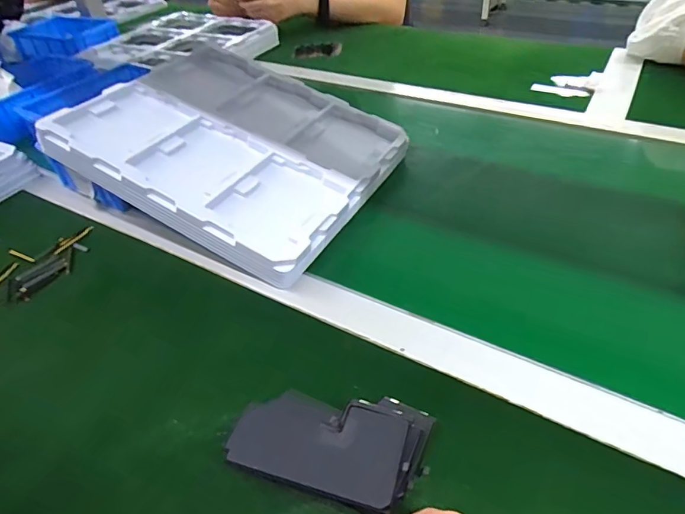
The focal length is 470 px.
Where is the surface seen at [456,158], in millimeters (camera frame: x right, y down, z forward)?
(146, -125, 593)

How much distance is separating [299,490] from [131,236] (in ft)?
1.174

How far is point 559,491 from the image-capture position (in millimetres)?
278

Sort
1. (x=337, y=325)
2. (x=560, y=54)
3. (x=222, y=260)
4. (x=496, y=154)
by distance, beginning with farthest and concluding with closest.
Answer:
(x=560, y=54) → (x=496, y=154) → (x=222, y=260) → (x=337, y=325)

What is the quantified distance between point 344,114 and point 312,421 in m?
0.408

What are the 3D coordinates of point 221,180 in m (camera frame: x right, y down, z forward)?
(-0.125, -0.080, 0.482)

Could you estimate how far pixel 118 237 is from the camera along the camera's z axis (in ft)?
1.743

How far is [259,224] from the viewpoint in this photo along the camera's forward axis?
0.452 meters

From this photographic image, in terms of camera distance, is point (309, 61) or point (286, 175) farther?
point (309, 61)

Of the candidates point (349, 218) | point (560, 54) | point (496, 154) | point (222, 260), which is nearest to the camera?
point (222, 260)

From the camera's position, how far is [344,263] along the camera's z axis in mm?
498

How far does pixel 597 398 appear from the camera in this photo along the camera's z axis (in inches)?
13.01

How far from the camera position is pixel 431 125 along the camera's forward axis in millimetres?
649

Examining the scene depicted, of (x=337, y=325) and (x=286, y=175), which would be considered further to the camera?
(x=286, y=175)

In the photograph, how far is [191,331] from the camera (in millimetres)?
419

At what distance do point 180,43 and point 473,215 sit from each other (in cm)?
71.8

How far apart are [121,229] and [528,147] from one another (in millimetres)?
511

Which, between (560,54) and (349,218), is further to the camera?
(560,54)

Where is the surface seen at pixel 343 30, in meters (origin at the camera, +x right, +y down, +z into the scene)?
(0.001, -0.496, 1.019)

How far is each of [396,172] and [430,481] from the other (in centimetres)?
38.1

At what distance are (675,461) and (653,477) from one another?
0.022 metres

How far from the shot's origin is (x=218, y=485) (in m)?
0.297

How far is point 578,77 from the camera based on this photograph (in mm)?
739
